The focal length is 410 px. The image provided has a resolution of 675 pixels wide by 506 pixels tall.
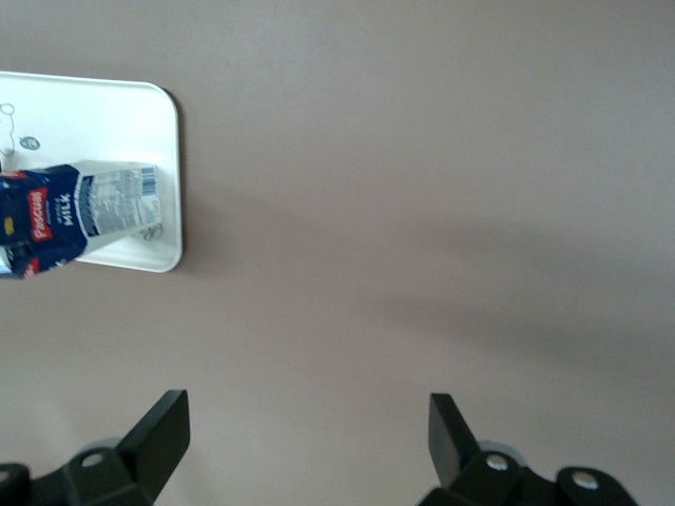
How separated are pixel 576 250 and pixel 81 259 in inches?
23.23

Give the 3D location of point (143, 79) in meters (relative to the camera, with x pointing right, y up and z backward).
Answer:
(-0.218, 0.194, -0.449)

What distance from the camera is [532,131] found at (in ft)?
1.30

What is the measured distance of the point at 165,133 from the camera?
46.0 centimetres

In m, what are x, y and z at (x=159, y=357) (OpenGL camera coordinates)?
(-0.246, -0.141, -0.554)

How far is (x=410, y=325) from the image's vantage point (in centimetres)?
47.7

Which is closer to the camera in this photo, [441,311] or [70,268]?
[441,311]

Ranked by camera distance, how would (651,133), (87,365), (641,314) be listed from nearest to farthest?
(651,133)
(641,314)
(87,365)

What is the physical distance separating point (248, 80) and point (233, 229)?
16.5 centimetres

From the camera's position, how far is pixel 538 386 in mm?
472

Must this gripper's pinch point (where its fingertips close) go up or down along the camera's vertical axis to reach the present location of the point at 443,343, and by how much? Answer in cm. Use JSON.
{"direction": "down", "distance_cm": 4.4}

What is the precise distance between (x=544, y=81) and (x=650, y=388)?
354 millimetres

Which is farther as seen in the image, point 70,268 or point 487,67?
point 70,268

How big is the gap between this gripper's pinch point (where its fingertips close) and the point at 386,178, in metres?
0.31

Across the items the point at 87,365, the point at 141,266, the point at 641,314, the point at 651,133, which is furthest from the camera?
the point at 87,365

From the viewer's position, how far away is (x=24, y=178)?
33.0 cm

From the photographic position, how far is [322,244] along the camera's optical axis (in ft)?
1.53

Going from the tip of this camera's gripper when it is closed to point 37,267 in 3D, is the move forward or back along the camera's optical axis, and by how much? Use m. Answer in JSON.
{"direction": "forward", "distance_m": 0.184}

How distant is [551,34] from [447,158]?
141 millimetres

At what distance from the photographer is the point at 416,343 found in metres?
0.48

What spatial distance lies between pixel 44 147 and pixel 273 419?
1.474 ft

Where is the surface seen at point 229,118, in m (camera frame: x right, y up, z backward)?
(-0.121, 0.149, -0.445)

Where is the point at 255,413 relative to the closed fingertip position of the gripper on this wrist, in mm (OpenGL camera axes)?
(-104, -157, -389)

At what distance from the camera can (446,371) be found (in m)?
0.49

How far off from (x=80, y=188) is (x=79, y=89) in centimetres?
16.2

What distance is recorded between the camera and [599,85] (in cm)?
37.6

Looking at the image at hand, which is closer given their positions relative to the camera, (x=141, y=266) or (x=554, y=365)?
(x=554, y=365)
